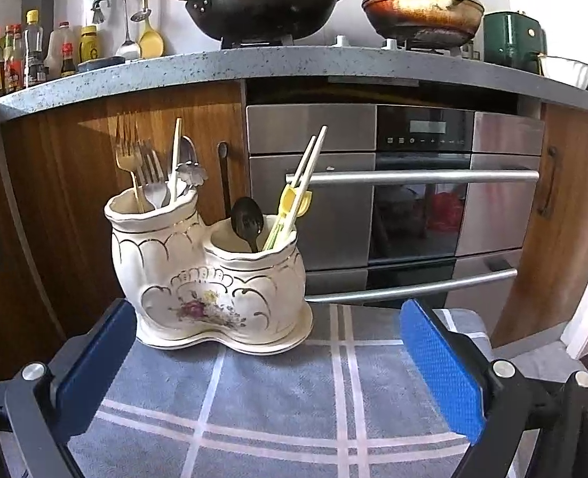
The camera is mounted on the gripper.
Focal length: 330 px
What's the depth of the dark ladle near <244, 218> in this frame, in cm? Return JSON. -> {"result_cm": 29.8}
What's the depth of the desk near <269, 448> in this frame, in cm? Return JSON. -> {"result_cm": 21.4}
What's the depth of the two-pot ceramic holder near <210, 284> in this frame, in cm? Return JSON. -> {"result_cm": 26.1}
What's the depth of pixel <539, 309> in this frame, in cm? Return JSON. -> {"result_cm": 73.6}
What's the depth of pixel <526, 180> in this frame, in cm? Return JSON. -> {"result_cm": 49.9}
What's the depth of pixel <318, 285> in this frame, in cm? Return JSON. -> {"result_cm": 59.3}
Is the gap between the camera and pixel <467, 156> smaller than 20 cm? Return JSON. -> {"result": false}
